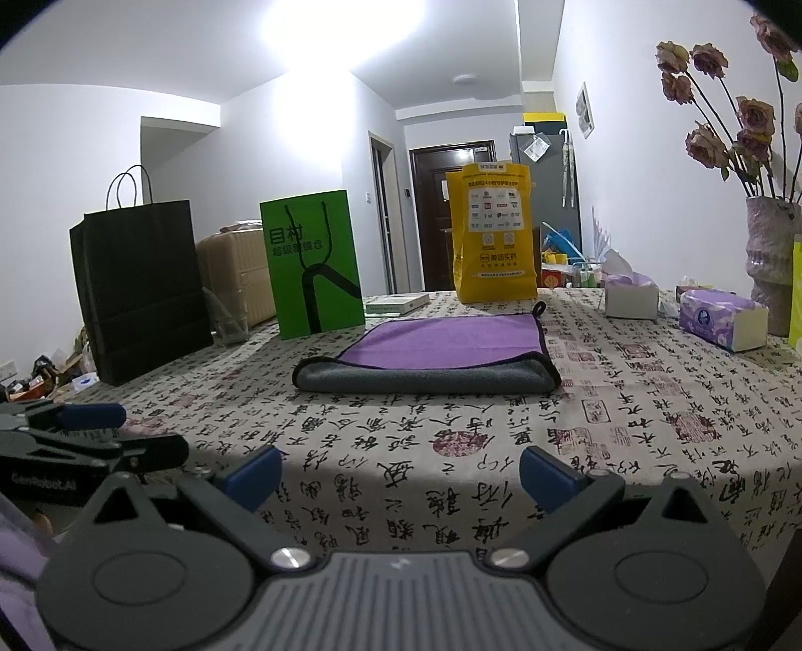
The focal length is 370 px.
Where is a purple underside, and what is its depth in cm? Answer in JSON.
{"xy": [452, 342], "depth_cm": 54.2}
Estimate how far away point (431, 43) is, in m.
2.478
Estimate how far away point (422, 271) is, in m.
5.155
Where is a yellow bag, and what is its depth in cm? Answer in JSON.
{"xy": [488, 195], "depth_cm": 70.8}
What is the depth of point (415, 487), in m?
0.256
